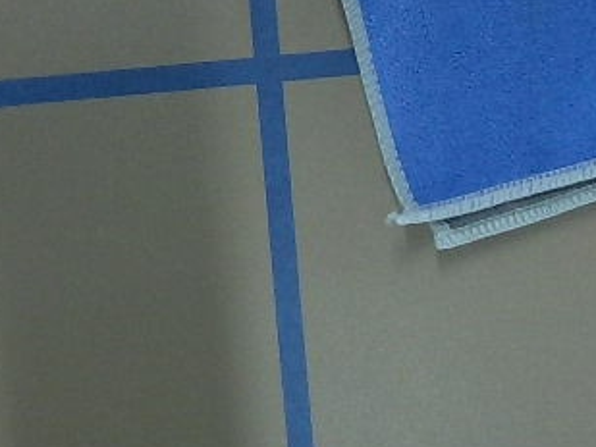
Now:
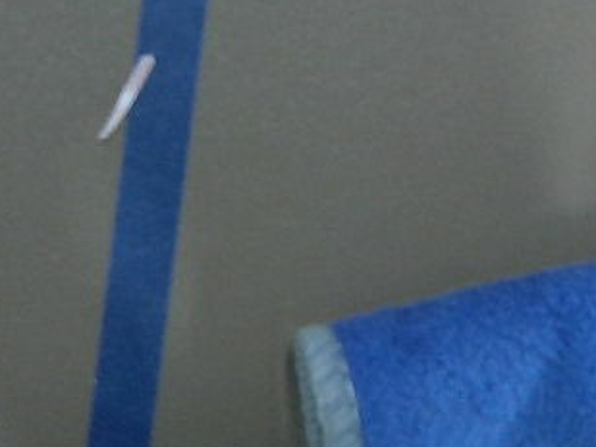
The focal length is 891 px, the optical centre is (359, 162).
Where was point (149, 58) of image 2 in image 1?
out of view
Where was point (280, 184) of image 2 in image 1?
out of view
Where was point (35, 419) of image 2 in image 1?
[227, 12]
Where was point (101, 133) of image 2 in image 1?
out of view
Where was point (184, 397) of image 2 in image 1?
out of view
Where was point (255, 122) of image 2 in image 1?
out of view
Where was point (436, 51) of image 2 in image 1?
out of view
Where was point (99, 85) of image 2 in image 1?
out of view
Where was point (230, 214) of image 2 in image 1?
out of view
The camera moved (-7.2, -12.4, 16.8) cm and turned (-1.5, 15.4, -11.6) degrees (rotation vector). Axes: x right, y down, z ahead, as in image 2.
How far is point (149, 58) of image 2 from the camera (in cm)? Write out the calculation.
Same point in image 1: out of view, so can't triangulate
Depth ≈ 14.0 cm
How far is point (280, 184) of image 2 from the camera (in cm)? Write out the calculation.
Same point in image 1: out of view, so can't triangulate
Depth ≈ 14.7 cm
